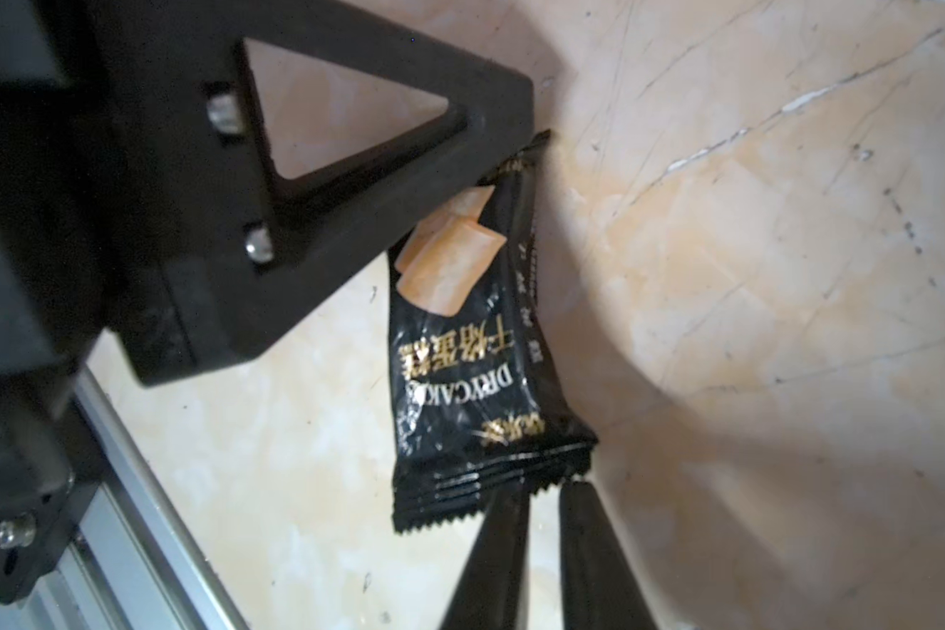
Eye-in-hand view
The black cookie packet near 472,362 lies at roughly eleven centimetres from the camera.
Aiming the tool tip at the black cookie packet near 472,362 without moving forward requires two centimetres to the left and two centimetres up.
